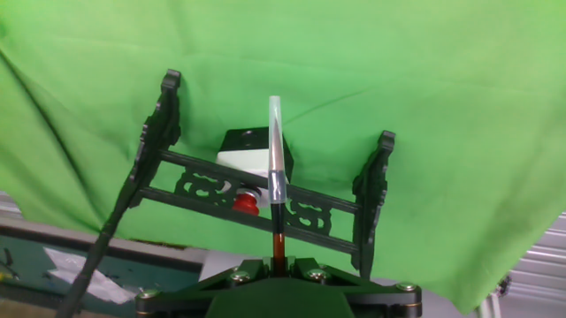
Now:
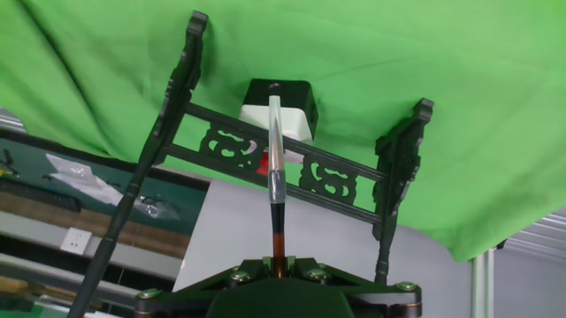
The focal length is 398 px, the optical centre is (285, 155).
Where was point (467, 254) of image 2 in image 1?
[471, 303]
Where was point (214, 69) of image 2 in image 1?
[191, 124]
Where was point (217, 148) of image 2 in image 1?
[191, 189]
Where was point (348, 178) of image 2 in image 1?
[323, 211]
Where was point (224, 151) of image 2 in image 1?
[198, 191]
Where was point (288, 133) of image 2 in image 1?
[262, 172]
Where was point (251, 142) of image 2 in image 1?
[225, 182]
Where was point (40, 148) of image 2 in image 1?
[38, 242]
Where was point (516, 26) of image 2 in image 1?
[445, 48]
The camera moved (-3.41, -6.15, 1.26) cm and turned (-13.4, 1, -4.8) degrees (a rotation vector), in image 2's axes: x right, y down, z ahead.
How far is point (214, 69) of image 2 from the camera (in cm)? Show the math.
In image 1: (191, 124)
Lens distortion: small
Without the rotation = (191, 124) rotated by (13.4, -1, 4.8) degrees = (186, 18)
Disparity in y = 18 - 69 = -51 px
Pixels from centre = 18 - 155 = -137 px
Depth = (focal length * move down - pixels from centre * move ahead) / disparity = (398 * (-6.15) - (-137) * 1.26) / (-51) = (-2447.7 - (-172.62)) / (-51) = -2275.08 / (-51) = 44.6 cm
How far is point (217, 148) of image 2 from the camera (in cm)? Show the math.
In image 1: (191, 189)
Lens distortion: small
Without the rotation = (191, 189) rotated by (13.4, -1, 4.8) degrees = (184, 87)
Disparity in y = 87 - 148 = -61 px
Pixels from centre = 87 - 155 = -68 px
Depth = (focal length * move down - pixels from centre * move ahead) / disparity = (398 * (-6.15) - (-68) * 1.26) / (-61) = (-2447.7 - (-85.68)) / (-61) = -2362.02 / (-61) = 38.7 cm
